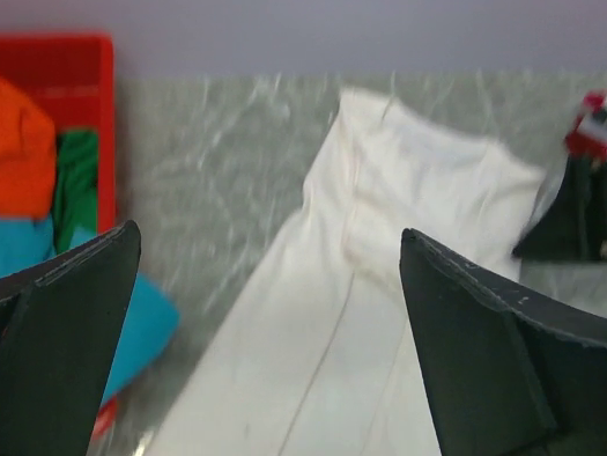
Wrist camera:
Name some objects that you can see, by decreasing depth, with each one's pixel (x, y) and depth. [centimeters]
green cloth: [74, 205], 45.7 cm
blue cloth: [150, 321], 33.0 cm

